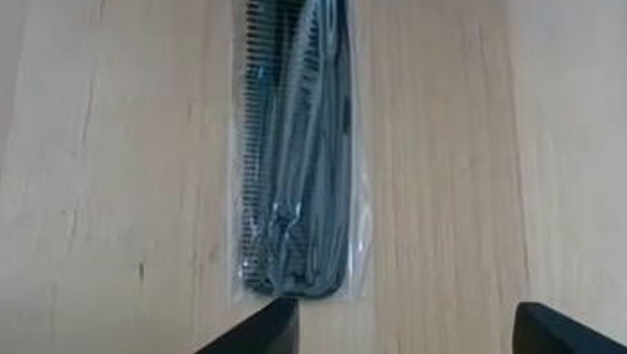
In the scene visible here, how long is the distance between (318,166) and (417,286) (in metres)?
0.042

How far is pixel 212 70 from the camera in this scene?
0.164 metres

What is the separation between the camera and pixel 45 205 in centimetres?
14.5

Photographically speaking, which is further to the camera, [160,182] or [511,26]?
[511,26]

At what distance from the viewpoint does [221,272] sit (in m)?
0.147

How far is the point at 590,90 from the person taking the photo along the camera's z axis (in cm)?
18.7

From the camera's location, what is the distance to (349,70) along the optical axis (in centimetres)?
17.2

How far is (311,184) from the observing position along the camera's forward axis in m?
0.158

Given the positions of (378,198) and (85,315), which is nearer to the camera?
(85,315)

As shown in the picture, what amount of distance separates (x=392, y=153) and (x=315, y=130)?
0.91 inches

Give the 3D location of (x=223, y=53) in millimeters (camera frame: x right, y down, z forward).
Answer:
(-25, -34, 166)

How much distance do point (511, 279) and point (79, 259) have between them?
4.50 inches

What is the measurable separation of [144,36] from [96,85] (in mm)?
19

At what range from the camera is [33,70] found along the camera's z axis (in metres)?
0.155

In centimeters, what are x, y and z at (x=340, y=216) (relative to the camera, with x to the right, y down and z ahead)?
(0.7, 1.1, 15.7)

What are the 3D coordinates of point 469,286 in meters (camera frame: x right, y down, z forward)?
(0.044, 0.031, 0.158)

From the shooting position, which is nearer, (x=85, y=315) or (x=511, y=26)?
(x=85, y=315)

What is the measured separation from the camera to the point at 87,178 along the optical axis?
0.487ft

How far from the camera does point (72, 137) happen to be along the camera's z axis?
151mm

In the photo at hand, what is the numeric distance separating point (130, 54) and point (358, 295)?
0.290ft

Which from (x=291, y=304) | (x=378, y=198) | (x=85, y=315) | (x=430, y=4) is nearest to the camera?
(x=291, y=304)

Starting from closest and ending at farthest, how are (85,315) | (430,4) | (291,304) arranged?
(291,304)
(85,315)
(430,4)

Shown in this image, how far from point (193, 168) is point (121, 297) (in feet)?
0.122
